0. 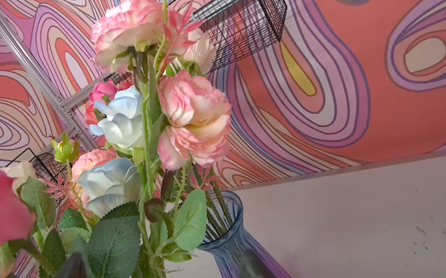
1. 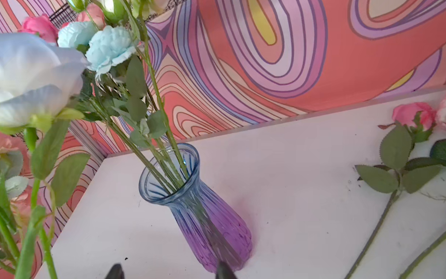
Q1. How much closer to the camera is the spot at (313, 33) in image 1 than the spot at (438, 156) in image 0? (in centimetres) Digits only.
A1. 11.5

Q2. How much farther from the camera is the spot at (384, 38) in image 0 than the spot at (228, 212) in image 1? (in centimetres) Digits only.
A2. 17.6

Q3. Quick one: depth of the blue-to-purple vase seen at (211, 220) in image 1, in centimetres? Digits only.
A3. 38.3

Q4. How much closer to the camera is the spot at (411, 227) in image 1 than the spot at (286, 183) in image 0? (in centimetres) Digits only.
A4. 38.1

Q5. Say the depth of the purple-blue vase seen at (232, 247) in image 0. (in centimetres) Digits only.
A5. 43.6

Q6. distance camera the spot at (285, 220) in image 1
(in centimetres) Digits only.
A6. 48.1

